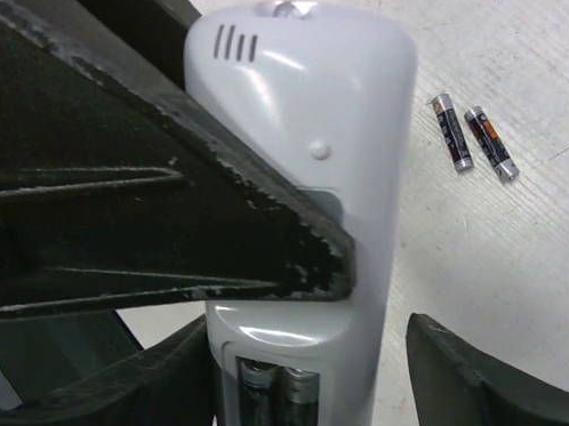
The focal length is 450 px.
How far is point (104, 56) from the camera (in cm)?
7.0
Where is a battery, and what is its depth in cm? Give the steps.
Location: (475, 117)
Edge pixels: (471, 110), (512, 180)
Apparent span = √((512 - 471)² + (180 - 110)²) = 81 px
True span ≈ 4.3 cm
Distance = focal length · true span / apparent span = 450 · 4.3 / 81 = 23.9 cm
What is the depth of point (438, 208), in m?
0.26
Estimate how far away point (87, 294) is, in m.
0.09
